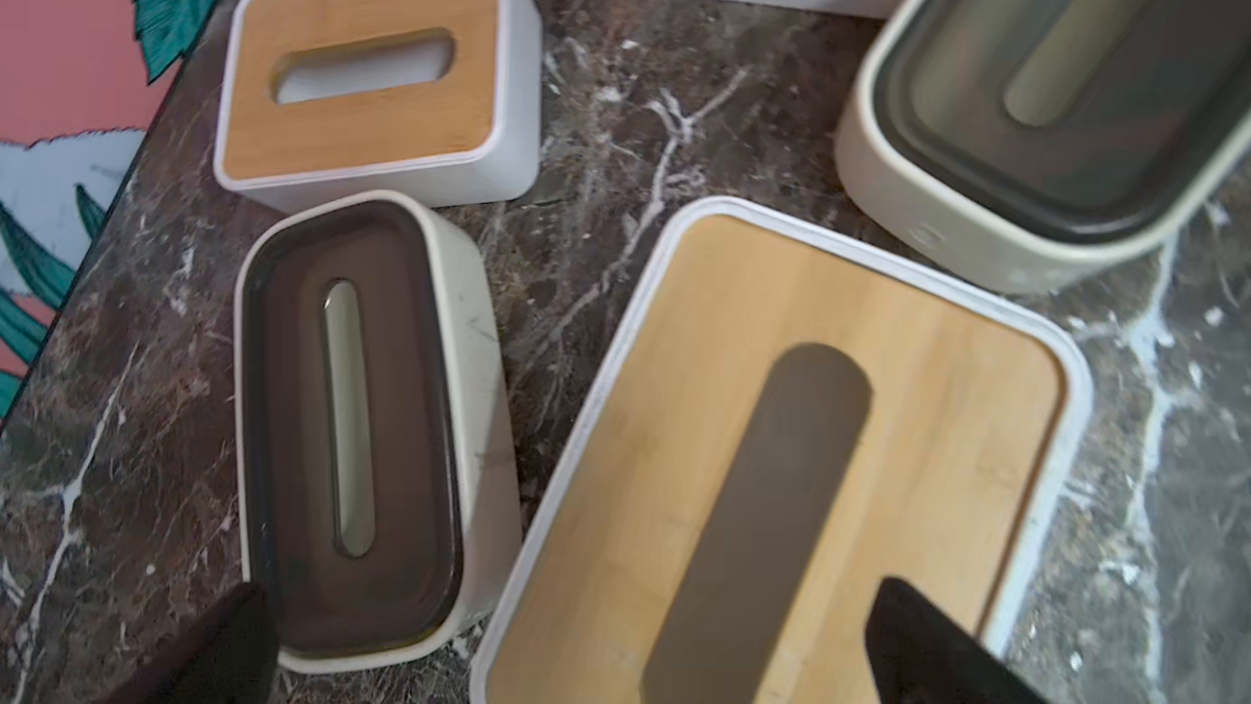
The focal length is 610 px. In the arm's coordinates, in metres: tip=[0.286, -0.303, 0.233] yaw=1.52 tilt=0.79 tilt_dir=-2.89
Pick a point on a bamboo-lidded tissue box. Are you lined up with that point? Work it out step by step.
Bamboo-lidded tissue box: at (383, 73)
Going straight down, the gripper lands at: (658, 534)
Offset right in the picture ≈ -0.152 m
Offset up in the picture ≈ 0.213 m
Picture right, in the arm's axes = (cos(yaw), sin(yaw)) = (cos(1.52), sin(1.52)) = (0.051, 0.999)
Picture up, in the arm's axes = (-sin(yaw), cos(yaw)) = (-0.999, 0.051)
Move = offset right · picture right + offset up · picture up = -0.152 · (0.051, 0.999) + 0.213 · (-0.999, 0.051) = (-0.221, -0.141) m
New position = tip + move = (0.286, -0.303) + (-0.221, -0.141) = (0.065, -0.444) m
Length of the move = √((-0.221)² + (-0.141)²) = 0.262 m
Lined up (within 0.02 m)? 0.262 ≥ 0.02, so no
